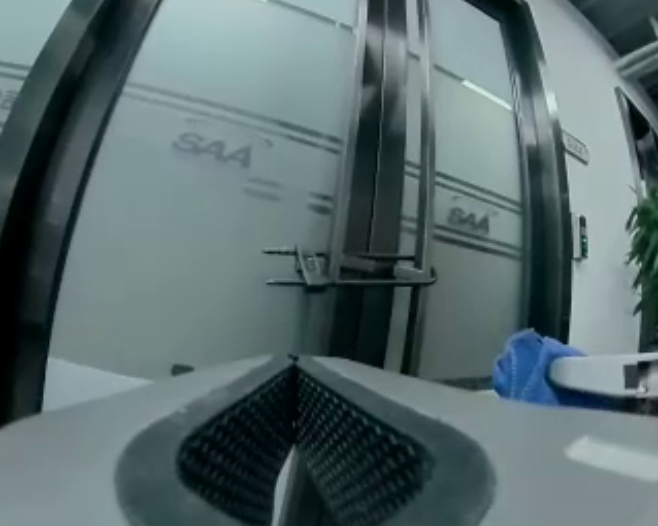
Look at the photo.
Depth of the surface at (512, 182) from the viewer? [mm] 1094 mm
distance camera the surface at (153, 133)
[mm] 607 mm
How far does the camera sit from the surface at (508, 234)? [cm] 106.4 cm
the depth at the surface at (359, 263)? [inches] 27.6 in
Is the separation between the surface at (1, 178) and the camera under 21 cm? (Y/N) N
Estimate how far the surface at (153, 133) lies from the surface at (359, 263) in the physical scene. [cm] 56.8 cm
